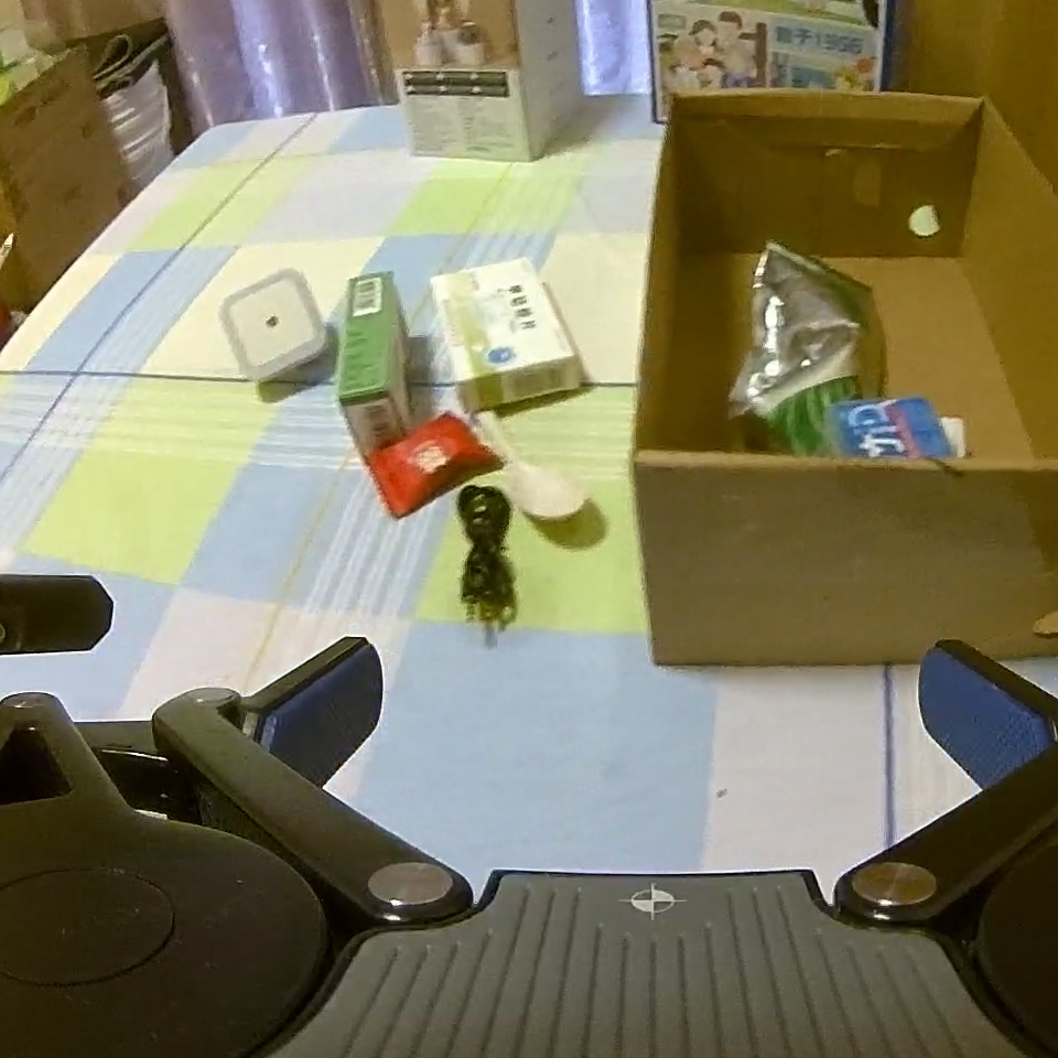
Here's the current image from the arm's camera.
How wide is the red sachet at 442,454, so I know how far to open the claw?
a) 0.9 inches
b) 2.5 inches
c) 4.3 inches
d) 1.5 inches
d)
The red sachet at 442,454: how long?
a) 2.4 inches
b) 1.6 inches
a)
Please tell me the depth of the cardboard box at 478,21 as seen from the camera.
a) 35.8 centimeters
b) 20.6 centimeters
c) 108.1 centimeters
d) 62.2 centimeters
d)
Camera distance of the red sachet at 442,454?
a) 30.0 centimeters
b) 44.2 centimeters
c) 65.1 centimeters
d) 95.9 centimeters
b)
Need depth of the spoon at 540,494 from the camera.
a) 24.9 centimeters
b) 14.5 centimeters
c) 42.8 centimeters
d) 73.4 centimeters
c)
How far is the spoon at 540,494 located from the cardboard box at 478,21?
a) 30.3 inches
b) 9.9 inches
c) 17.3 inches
c)
